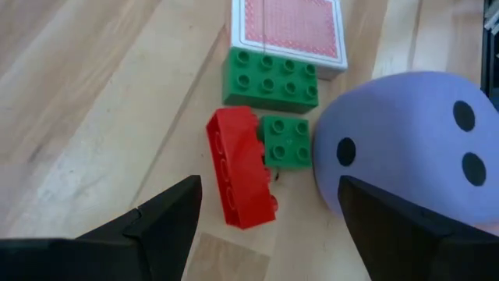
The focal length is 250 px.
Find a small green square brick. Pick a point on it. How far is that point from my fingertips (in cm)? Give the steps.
Where the fingertips would meet: at (274, 187), depth ≈ 11.0 cm
Small green square brick: at (288, 142), depth ≈ 15.9 cm
Ahead = object depth - fingertip depth = 15.9 - 11.0 = 4.9 cm
Right of the fingertips ≈ 1.3 cm
Down from the fingertips ≈ -1.9 cm
Total distance = sqrt(ahead^2 + right^2 + down^2) = sqrt(4.9^2 + 1.3^2 + (-1.9)^2) = 5.4 cm
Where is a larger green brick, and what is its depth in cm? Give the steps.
Position in the image: (271, 76)
Edge pixels: (268, 108), (274, 56)
Size in pixels = sqrt((274 - 268)^2 + (108 - 56)^2) = 52 px
True size ≈ 3.5 cm
Distance = focal length * true size / size in pixels = 250 * 3.5 / 52 = 16.8 cm
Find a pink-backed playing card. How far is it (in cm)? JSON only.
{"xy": [288, 28], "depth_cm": 18.2}
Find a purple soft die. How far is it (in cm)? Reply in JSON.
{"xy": [412, 136], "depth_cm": 11.7}
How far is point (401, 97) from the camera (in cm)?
12.6
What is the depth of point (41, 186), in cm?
12.7
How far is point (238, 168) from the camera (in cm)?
13.3
